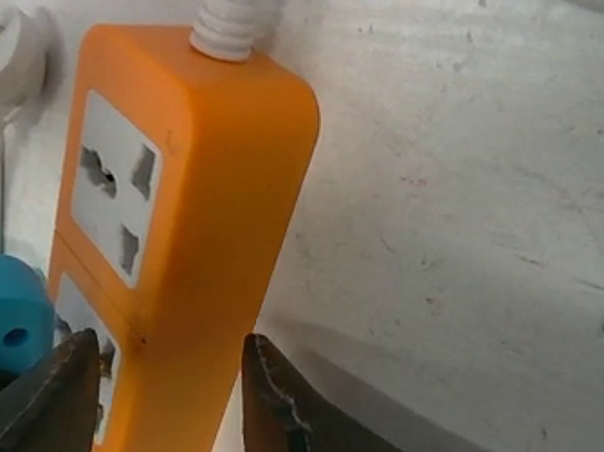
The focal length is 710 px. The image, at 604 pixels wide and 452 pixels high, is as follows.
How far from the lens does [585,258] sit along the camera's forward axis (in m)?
0.110

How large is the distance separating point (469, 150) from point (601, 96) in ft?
0.072

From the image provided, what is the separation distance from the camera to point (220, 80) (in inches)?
5.34

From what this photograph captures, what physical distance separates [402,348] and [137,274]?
5.6 cm

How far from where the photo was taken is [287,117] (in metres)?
0.141

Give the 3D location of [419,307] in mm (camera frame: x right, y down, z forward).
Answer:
(21, 15, 133)

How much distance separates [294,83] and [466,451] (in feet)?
0.253

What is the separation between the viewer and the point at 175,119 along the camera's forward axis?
0.131 meters

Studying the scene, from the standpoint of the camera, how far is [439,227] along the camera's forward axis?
12.8 cm

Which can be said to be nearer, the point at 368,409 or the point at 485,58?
the point at 485,58

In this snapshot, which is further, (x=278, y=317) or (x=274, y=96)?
(x=278, y=317)

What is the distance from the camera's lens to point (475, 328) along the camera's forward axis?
0.409ft

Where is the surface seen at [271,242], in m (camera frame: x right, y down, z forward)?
(-0.007, 0.004, 0.155)

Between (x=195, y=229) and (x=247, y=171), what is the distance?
0.015 m

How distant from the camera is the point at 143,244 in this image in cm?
14.3

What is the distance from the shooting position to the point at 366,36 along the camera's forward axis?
0.136m

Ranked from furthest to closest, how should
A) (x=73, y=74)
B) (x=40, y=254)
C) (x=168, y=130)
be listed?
1. (x=40, y=254)
2. (x=73, y=74)
3. (x=168, y=130)

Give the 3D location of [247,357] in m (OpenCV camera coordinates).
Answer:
(-0.010, 0.025, 0.131)

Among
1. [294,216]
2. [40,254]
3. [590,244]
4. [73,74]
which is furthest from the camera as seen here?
[40,254]

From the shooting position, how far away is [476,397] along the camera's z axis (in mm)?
126

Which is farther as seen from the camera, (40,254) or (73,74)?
(40,254)

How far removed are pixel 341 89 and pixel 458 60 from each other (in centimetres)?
2.6
